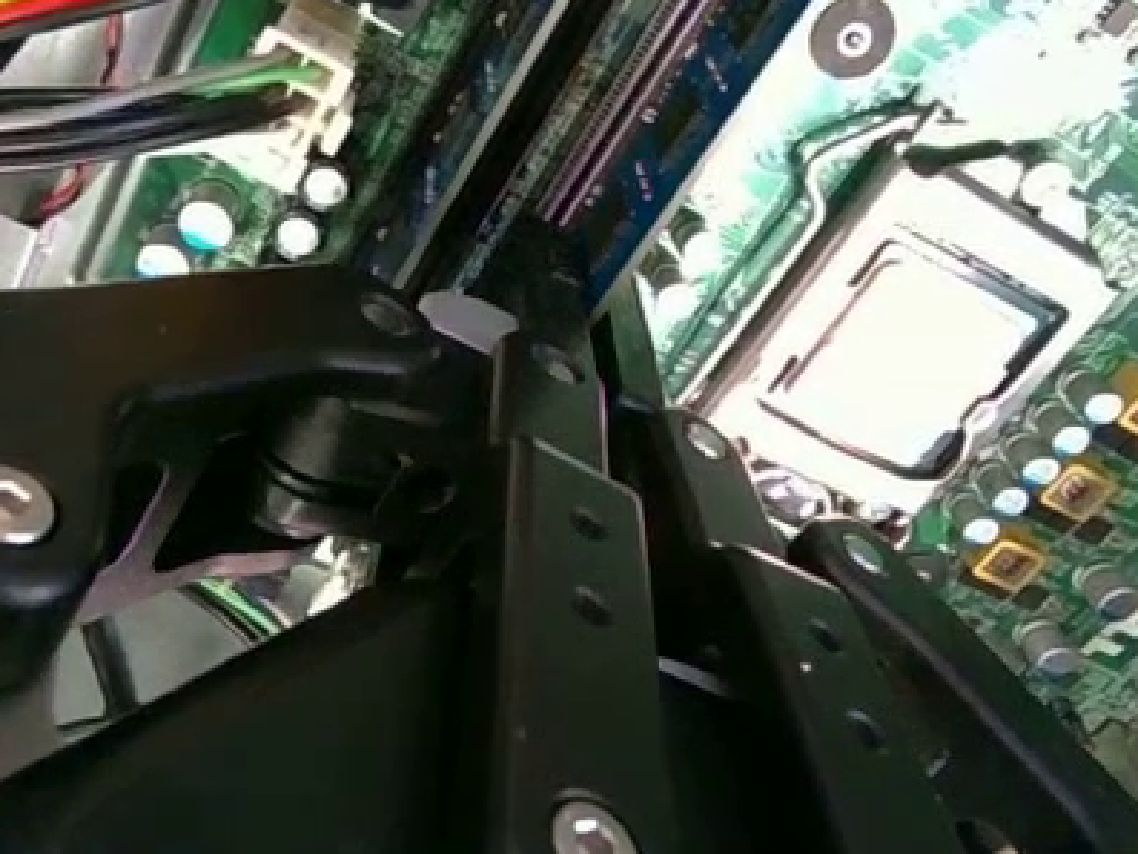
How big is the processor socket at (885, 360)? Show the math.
Actual span ≈ 5.3 cm
Opposite edges: (793, 468), (1016, 210)
Span in the image = √((1016 − 793)² + (468 − 210)²) = 341 px
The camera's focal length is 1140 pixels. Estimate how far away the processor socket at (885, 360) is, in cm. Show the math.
Depth = focal length × actual span ÷ span in the image = 1140 × 5.3 ÷ 341 = 17.7 cm
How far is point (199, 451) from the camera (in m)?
0.10
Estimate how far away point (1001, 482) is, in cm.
19.4
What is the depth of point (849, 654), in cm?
9.4
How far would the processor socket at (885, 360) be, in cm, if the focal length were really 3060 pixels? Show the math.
Depth = focal length × actual span ÷ span in the image = 3060 × 5.3 ÷ 341 = 47.6 cm
